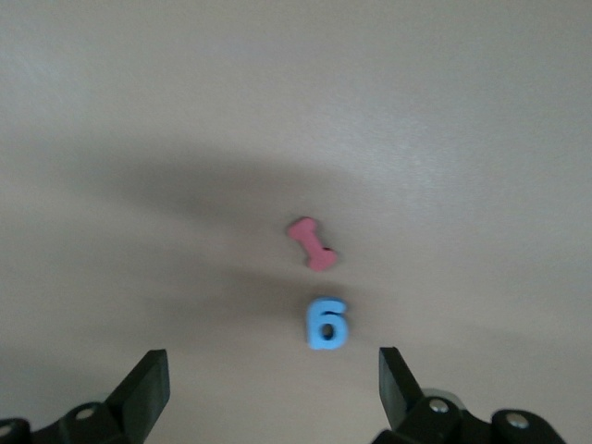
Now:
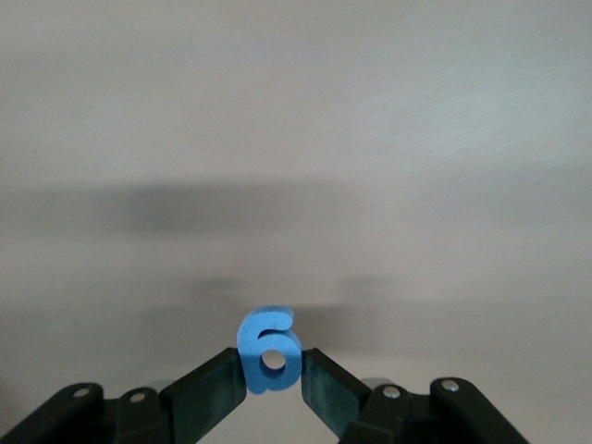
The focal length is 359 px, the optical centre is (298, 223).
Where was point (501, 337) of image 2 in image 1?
[30, 332]
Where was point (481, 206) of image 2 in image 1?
[23, 214]
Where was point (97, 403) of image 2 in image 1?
on the gripper
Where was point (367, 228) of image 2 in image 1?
out of view
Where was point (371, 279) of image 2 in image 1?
out of view
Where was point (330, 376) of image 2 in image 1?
on the gripper
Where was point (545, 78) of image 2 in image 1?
[86, 120]
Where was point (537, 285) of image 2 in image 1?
[65, 295]
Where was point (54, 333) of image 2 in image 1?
out of view
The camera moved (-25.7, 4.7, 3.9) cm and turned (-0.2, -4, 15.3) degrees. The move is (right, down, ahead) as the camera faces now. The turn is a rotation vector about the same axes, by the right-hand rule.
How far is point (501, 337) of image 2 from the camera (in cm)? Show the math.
Match in image 1: (30, 332)
Lens distortion: small
Corrected for the turn = (30, 332) rotated by (0.2, 4, -15.3) degrees = (103, 386)
Shift in x = 103 − 501 = -398 px
Pixels from centre = 103 − 298 = -195 px
Depth = (focal length × move right − pixels from centre × move ahead) / shift = (359 × (-25.7) − (-195) × 3.9) / (-398) = (-9226.3 − (-760.5)) / (-398) = -8465.8 / (-398) = 21.3 cm
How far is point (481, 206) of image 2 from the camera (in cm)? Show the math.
Match in image 1: (23, 214)
Lens distortion: small
Corrected for the turn = (23, 214) rotated by (0.2, 4, -15.3) degrees = (67, 279)
Shift in x = 67 − 481 = -414 px
Pixels from centre = 67 − 298 = -231 px
Depth = (focal length × move right − pixels from centre × move ahead) / shift = (359 × (-25.7) − (-231) × 3.9) / (-414) = (-9226.3 − (-900.9)) / (-414) = -8325.4 / (-414) = 20.1 cm
